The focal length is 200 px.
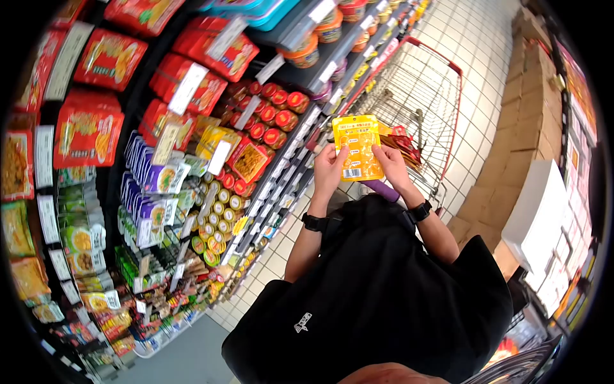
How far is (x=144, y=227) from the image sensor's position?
0.387 metres

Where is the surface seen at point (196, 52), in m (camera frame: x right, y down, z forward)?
(-0.243, -0.315, 0.318)

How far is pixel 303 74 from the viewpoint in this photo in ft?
2.242

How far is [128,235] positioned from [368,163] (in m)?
0.778

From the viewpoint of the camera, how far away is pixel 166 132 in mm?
319

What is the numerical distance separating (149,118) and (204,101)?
0.161m

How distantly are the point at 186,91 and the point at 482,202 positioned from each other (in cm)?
190.7

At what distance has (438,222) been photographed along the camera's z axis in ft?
1.303

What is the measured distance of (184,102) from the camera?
0.302 meters

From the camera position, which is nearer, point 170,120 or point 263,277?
point 170,120

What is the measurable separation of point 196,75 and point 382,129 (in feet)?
3.138

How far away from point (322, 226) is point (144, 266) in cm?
54.7

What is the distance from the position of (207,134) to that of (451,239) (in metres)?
0.770

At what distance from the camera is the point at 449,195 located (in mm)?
1400

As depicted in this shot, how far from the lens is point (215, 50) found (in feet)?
0.902

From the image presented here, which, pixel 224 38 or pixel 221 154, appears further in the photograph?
pixel 221 154

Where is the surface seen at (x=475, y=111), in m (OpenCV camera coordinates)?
(1.676, -0.781, 1.248)

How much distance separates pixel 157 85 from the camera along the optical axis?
36.3 cm

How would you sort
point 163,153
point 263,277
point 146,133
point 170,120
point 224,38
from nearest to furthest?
point 224,38 < point 163,153 < point 146,133 < point 170,120 < point 263,277

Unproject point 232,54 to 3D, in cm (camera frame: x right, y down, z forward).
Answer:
(-17.3, -33.5, 37.9)

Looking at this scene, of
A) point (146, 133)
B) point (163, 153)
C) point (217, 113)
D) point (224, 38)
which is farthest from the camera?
point (217, 113)

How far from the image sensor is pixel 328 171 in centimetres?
46.0

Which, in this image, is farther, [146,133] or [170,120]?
[170,120]
